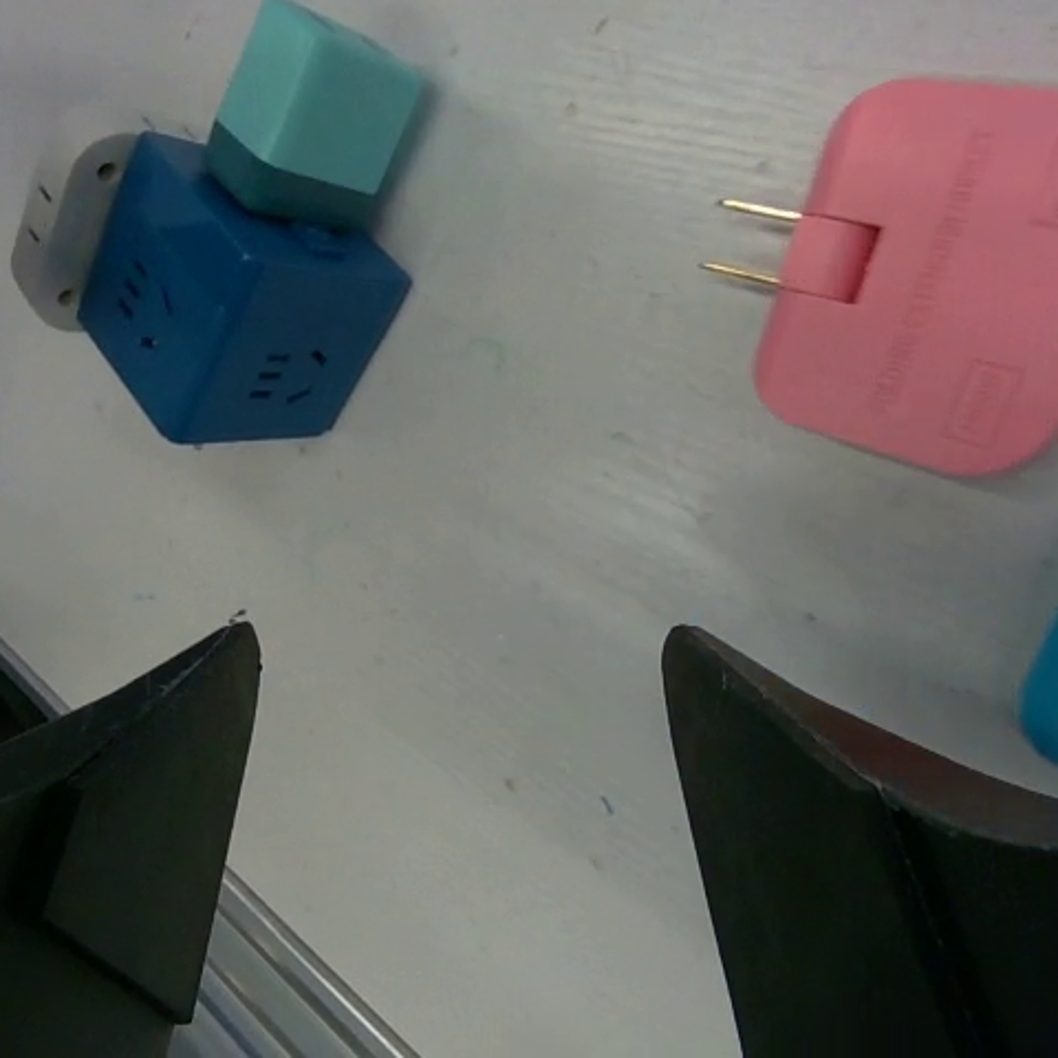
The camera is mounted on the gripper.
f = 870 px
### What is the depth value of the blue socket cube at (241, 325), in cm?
21.3 cm

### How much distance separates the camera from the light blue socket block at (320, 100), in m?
0.205 m

